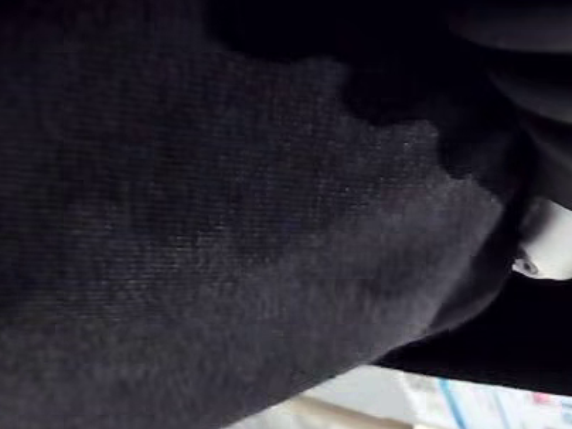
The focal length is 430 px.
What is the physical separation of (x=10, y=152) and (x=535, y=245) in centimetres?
9.8

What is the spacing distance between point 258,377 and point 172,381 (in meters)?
0.015

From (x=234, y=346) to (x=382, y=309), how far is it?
0.028m

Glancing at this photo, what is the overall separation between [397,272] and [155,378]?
0.048 meters

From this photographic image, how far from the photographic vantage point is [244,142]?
0.064m

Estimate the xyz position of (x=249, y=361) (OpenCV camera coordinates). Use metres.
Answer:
(-0.006, 0.026, 0.075)

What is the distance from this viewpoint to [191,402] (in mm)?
77

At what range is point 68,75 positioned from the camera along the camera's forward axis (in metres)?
0.077

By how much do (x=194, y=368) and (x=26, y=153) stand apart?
0.046m

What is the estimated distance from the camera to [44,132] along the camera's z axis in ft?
0.254

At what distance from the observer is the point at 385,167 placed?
0.066m

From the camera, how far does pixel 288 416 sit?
933mm

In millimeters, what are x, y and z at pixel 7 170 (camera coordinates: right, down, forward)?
(-45, -7, 78)

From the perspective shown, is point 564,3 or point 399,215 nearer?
point 564,3

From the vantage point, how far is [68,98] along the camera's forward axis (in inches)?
3.03

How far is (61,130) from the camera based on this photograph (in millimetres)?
78

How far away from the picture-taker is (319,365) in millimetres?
80

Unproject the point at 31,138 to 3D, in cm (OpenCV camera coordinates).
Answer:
(-4.1, -1.3, 7.7)

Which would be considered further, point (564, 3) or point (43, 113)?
point (43, 113)
